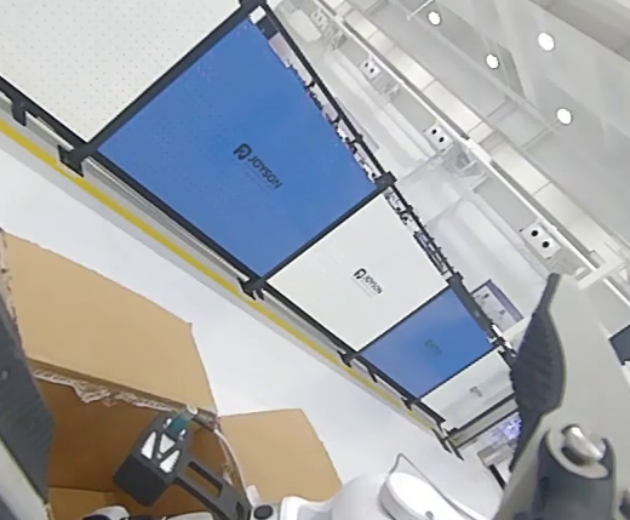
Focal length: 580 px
What's the camera depth reading for the box at x=115, y=341?
0.52 metres
Does pixel x=343, y=364 appear closer to the camera than pixel x=305, y=192 in this picture?
no
Estimate how far from the lens pixel x=349, y=207 is.
3.60 metres
Guess how far pixel x=62, y=140 is from the lens.
2.55 metres
